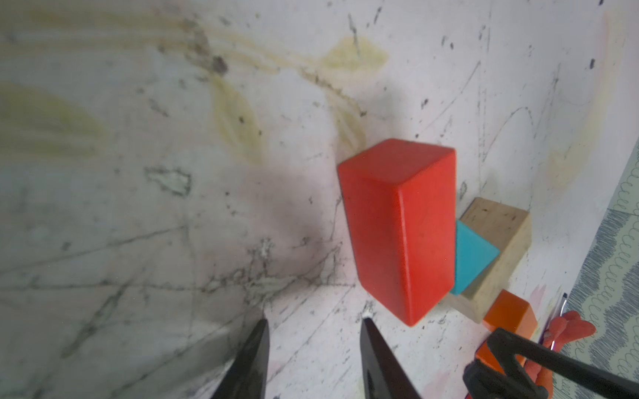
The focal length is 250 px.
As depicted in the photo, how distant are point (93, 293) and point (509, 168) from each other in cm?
23.0

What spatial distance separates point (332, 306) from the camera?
0.116m

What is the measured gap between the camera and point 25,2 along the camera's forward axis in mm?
45

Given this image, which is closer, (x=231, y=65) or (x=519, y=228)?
(x=231, y=65)

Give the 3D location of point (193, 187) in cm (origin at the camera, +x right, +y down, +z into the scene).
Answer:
(-3.5, -0.3, 7.0)

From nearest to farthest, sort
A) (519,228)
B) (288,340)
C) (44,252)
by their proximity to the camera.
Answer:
(44,252)
(288,340)
(519,228)

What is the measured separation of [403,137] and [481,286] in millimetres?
84

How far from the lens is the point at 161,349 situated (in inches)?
3.05

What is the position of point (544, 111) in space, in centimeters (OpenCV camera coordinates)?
(16.6, -6.1, 18.7)

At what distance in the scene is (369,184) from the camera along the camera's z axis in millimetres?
81

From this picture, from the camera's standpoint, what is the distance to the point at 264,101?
7.3 cm

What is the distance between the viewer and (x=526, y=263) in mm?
269

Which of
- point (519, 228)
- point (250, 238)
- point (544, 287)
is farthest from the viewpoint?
point (544, 287)

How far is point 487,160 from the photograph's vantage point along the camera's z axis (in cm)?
15.9

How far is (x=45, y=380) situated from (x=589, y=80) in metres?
0.375

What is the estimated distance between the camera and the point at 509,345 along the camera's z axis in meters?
0.168

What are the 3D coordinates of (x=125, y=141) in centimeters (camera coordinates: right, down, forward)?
(-4.6, -1.3, 5.8)

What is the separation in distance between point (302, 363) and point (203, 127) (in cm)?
10.3

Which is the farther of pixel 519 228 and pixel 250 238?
pixel 519 228

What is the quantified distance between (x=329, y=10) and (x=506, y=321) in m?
0.237

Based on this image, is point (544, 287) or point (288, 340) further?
point (544, 287)

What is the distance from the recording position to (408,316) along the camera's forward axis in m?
0.096
